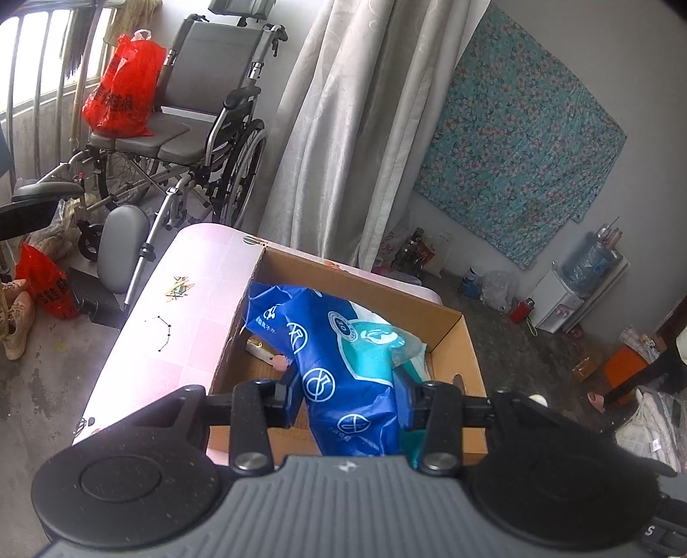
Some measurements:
| depth to the red plastic bag at pixel (123,90) | 0.625 meters |
| depth to the open cardboard box at pixel (455,339) | 0.560 meters |
| depth to the spot at (440,61) | 0.684 meters |
| depth to the pink desk at pixel (193,292) | 0.504 meters |
| depth to the spot at (496,181) | 1.510 meters |
| depth to the spot at (114,125) | 0.671 meters |
